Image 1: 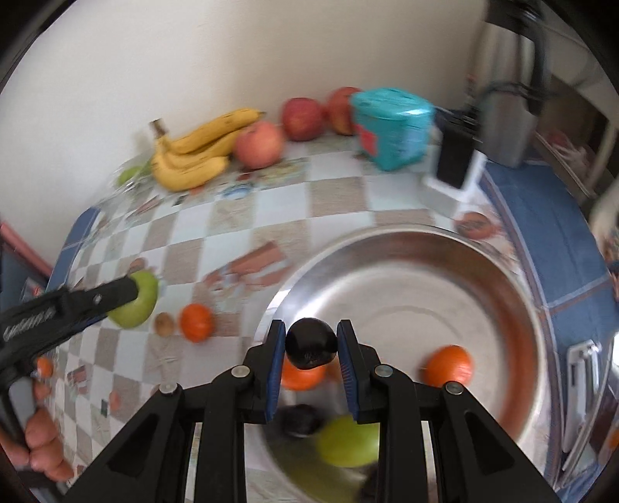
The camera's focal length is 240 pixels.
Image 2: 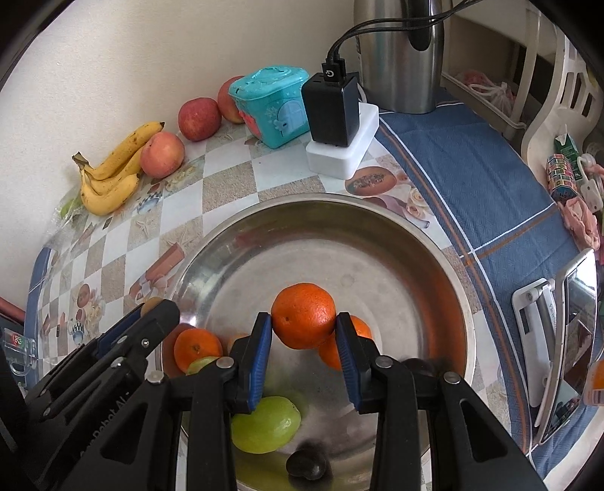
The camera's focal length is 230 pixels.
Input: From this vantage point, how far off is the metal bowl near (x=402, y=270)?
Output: I'd say 16.3 cm.
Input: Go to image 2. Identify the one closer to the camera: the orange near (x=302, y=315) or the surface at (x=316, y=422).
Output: The orange near (x=302, y=315), it seems.
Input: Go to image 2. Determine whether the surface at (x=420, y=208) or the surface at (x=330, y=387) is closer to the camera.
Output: The nearer one is the surface at (x=330, y=387).
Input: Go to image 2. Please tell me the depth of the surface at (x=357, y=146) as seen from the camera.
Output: It's roughly 20.4 cm from the lens.
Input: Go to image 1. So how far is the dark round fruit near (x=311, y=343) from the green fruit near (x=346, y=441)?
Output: Roughly 7.3 cm in a straight line.
